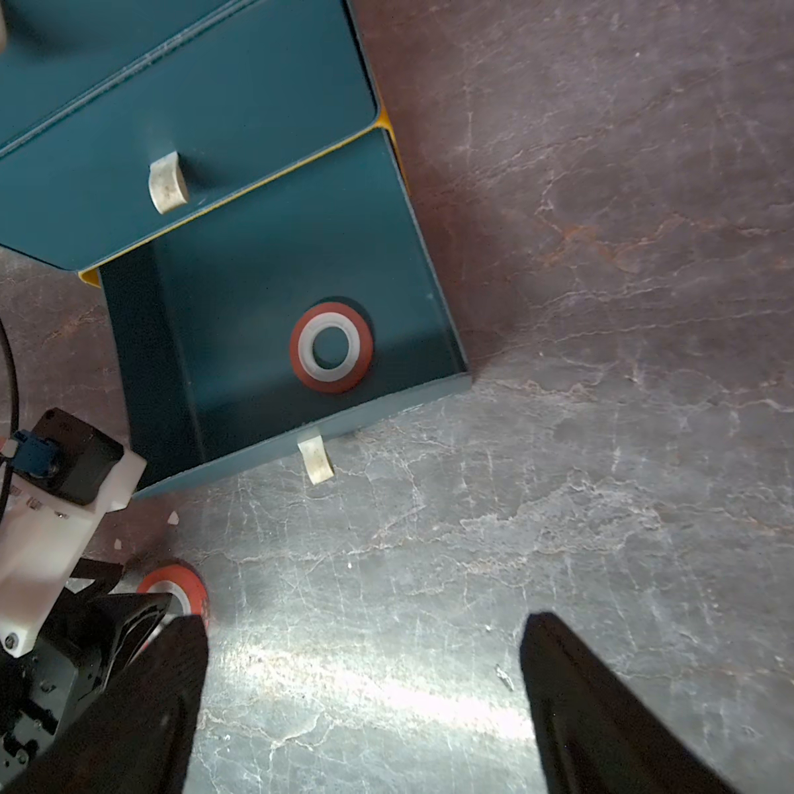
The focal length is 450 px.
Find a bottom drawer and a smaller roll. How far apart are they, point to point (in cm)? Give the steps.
Bottom drawer: at (208, 296), depth ≈ 31.0 cm
Smaller roll: at (327, 315), depth ≈ 27.8 cm
Difference in the image plane ≈ 8.7 cm
Depth difference = 31.0 - 27.8 = 3.2 cm
Straight-line distance = sqrt(difference in the image plane^2 + depth difference^2) = sqrt(8.7^2 + 3.2^2) = 9.3 cm
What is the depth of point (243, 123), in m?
0.19
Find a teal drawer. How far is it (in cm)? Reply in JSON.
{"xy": [253, 97], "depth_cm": 17.7}
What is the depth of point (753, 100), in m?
0.23
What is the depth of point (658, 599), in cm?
22.0
